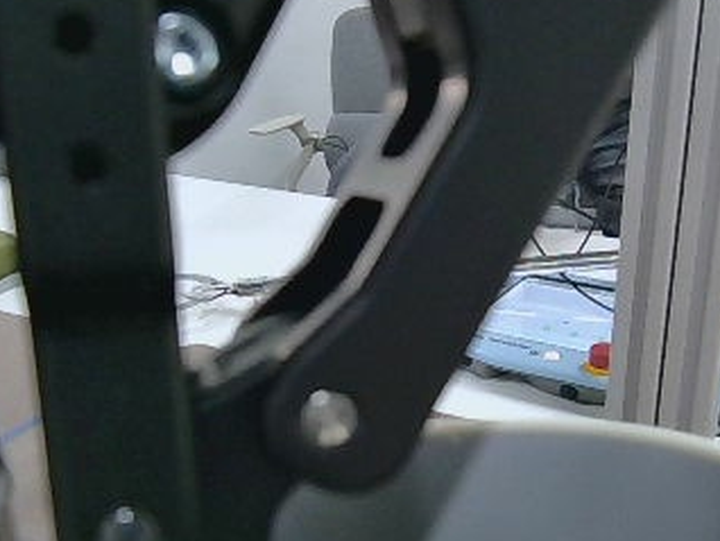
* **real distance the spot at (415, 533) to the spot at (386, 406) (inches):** 2
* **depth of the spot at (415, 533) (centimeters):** 16
